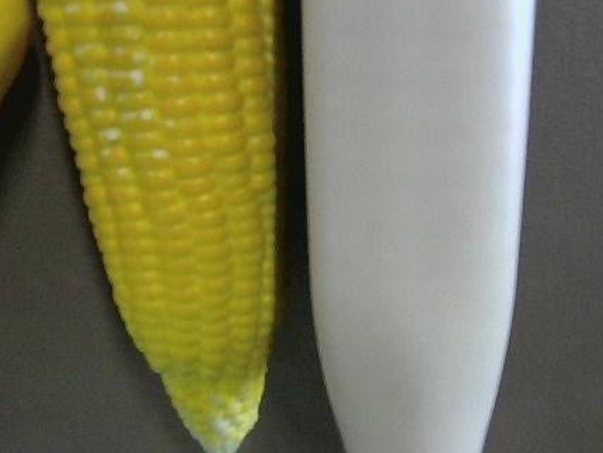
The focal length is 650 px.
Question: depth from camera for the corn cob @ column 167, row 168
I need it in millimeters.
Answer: 133 mm or so.

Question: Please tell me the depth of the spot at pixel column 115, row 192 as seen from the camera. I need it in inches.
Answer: That's 5.4 in.

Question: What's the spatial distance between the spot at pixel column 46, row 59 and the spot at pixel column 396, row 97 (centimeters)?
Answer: The distance is about 10.5 cm.

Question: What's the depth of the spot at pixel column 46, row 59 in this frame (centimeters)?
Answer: 17.1 cm from the camera.

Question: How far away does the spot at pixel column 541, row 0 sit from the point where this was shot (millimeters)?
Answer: I'd estimate 165 mm.

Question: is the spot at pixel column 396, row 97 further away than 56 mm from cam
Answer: yes

